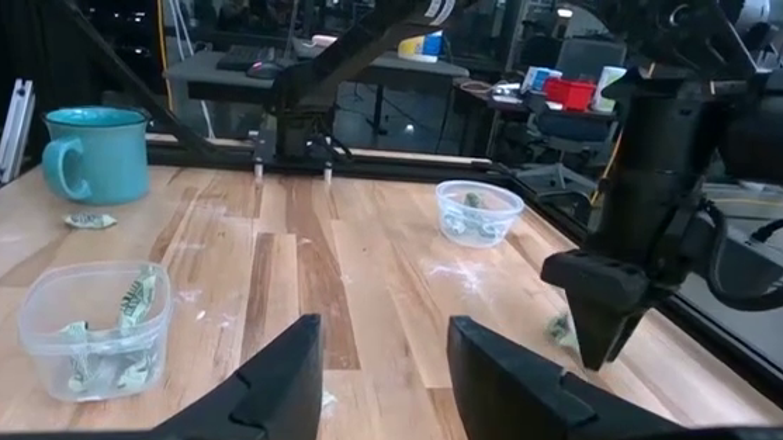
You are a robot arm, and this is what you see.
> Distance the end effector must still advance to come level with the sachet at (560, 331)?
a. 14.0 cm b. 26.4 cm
b. 26.4 cm
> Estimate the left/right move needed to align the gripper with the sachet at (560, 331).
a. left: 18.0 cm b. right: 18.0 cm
b. right: 18.0 cm
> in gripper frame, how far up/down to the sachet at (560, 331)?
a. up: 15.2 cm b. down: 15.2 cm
b. down: 15.2 cm
